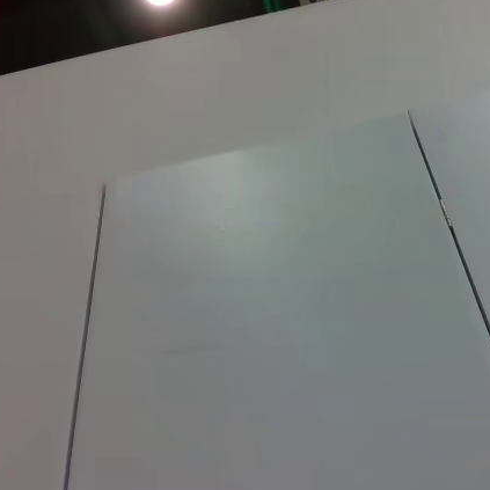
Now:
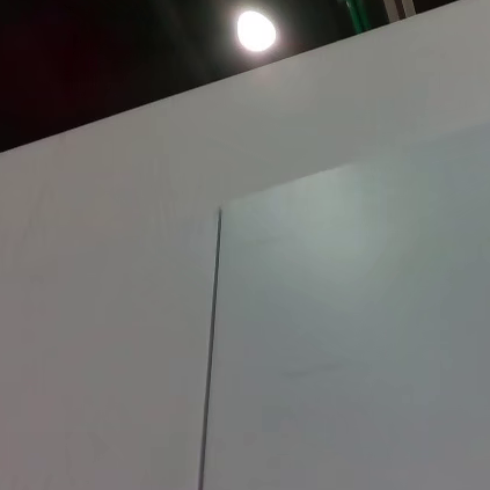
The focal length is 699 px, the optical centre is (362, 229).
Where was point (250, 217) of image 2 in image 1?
[134, 195]
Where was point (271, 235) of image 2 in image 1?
[154, 216]
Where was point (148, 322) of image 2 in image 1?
[24, 295]
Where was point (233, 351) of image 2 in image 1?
[108, 328]
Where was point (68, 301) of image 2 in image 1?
out of view
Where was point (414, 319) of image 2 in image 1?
[282, 305]
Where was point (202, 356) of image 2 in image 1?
[77, 331]
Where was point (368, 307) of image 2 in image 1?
[242, 292]
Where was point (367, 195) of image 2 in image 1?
[251, 182]
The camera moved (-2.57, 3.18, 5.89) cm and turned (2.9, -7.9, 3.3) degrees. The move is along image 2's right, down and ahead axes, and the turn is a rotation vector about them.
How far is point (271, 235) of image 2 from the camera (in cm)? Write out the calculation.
Same point in image 1: (154, 216)
Lens distortion: small
With the camera's turn undone = (154, 216) rotated by (-2.9, 7.9, -3.3) degrees = (256, 260)
Shift in y = 260 - 235 = 25 px
Pixels from centre = 260 - 229 = 31 px
Depth = (focal length * move down - pixels from centre * move ahead) / shift = (699 * 3.18 - 31 * 5.89) / 25 = (2222.82 - 182.59) / 25 = 2040.23 / 25 = 81.6 cm
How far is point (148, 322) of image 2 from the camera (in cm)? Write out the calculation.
Same point in image 1: (24, 295)
Lens distortion: too large to triangulate
Depth: about 77.0 cm
